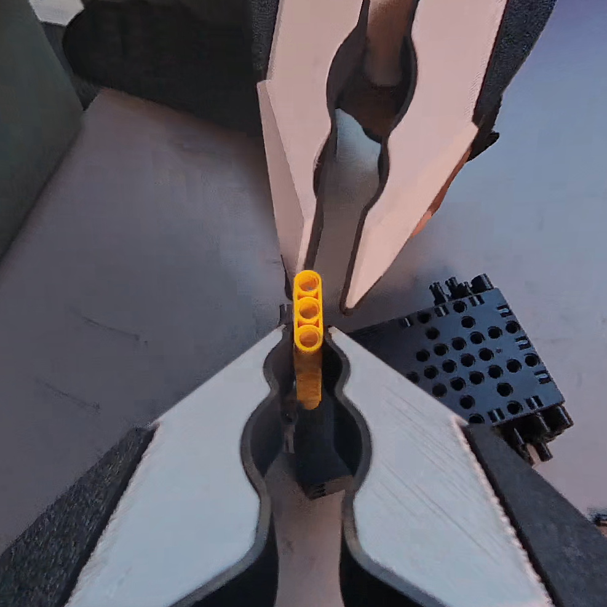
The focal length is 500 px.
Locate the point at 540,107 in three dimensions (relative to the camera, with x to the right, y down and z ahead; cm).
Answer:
(14.0, -11.0, 31.1)

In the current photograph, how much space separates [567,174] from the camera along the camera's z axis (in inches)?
11.08

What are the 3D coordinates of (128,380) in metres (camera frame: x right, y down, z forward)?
(-0.080, 0.038, 0.224)

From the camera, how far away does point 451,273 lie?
9.81 inches

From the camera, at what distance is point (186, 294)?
249mm

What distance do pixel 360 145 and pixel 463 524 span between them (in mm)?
259

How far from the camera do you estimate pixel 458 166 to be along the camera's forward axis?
161 millimetres

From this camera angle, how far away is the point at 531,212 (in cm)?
26.8

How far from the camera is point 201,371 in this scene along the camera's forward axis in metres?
0.23

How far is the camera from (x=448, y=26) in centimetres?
15.8

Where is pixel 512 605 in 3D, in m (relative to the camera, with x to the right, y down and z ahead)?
(0.027, 0.040, 0.059)

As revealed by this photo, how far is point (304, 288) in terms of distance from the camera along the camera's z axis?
0.14 meters

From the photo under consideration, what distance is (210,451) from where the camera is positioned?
0.284ft
